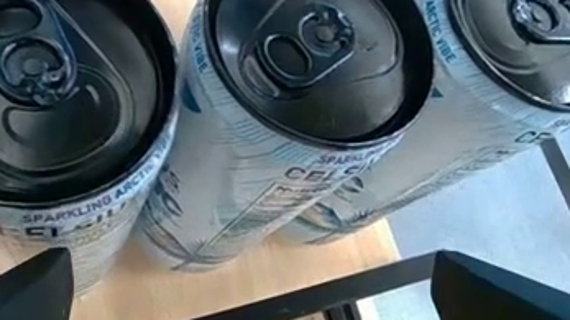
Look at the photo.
Q: What's the sideways correction so the jaws line up with the black-topped can located at [20, 73]? (Unit: m) Return JSON. Positive means left.
A: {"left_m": 0.046}
Q: What's the sideways correction so the jaws line up with the tall silver printed beverage can located at [306, 56]? (Unit: m) Return JSON. Positive means left.
A: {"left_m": -0.008}
Q: wrist camera vertical offset from the gripper axis to the tall silver printed beverage can located at [306, 56]
(Unit: m) Return JSON. Count up as positive.
A: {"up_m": 0.040}
Q: Compute the distance along the gripper's forward axis from the finger tips to the tall silver printed beverage can located at [306, 56]. (Unit: m) Return JSON.
A: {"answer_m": 0.018}
